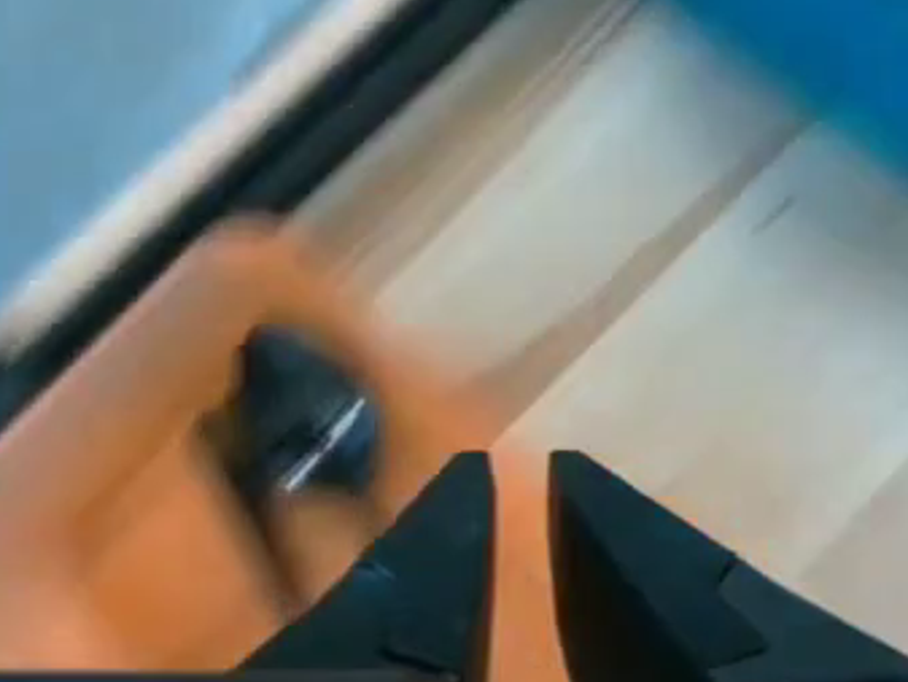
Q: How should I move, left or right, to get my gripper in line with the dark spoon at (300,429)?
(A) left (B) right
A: (A) left
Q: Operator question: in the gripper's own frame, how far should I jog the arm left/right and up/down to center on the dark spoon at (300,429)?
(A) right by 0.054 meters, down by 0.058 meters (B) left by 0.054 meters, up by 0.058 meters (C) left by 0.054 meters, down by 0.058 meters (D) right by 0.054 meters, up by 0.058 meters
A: (C) left by 0.054 meters, down by 0.058 meters
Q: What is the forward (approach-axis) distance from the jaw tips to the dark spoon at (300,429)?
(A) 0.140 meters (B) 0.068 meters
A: (A) 0.140 meters
